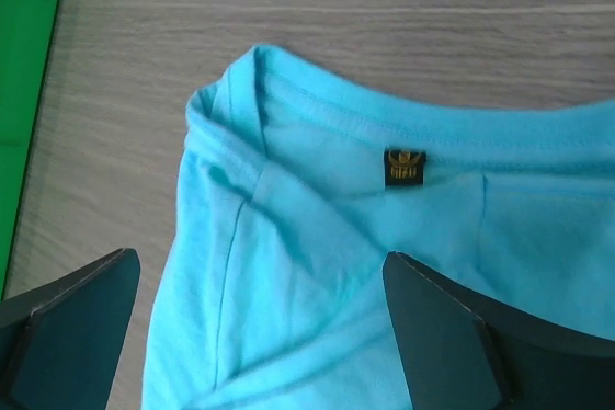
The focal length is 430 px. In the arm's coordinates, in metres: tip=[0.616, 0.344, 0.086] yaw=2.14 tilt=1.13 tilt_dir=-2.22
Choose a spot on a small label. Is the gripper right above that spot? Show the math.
Small label: pixel (403, 166)
Going straight down, the gripper lands at: (327, 262)
Gap right in the image ≈ 0.036 m
Gap up in the image ≈ 0.038 m
Image right, in the arm's axes = (cos(yaw), sin(yaw)) = (cos(2.14), sin(2.14)) = (-0.539, 0.842)
Image up, in the arm's axes = (-sin(yaw), cos(yaw)) = (-0.842, -0.539)
Move = gap right × image right + gap up × image up = 0.036 × (-0.539, 0.842) + 0.038 × (-0.842, -0.539) = (-0.051, 0.010) m
Target = tip + move = (0.616, 0.344) + (-0.051, 0.010) = (0.565, 0.354) m
Length of the move = √((-0.051)² + 0.010²) = 0.052 m
Lined up (within 0.02 m)? 0.052 ≥ 0.02, so no
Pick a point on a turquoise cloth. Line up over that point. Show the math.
Turquoise cloth: pixel (275, 373)
Going straight down, the gripper lands at: (327, 262)
Gap right in the image ≈ -0.030 m
Gap up in the image ≈ -0.052 m
Image right, in the arm's axes = (cos(yaw), sin(yaw)) = (cos(2.14), sin(2.14)) = (-0.539, 0.842)
Image up, in the arm's axes = (-sin(yaw), cos(yaw)) = (-0.842, -0.539)
Move = gap right × image right + gap up × image up = -0.030 × (-0.539, 0.842) + (-0.052) × (-0.842, -0.539) = (0.060, 0.003) m
Target = tip + move = (0.616, 0.344) + (0.060, 0.003) = (0.676, 0.347) m
Length of the move = √(0.060² + 0.003²) = 0.060 m
Lined up to begin with (within 0.02 m)? 0.060 ≥ 0.02, so no
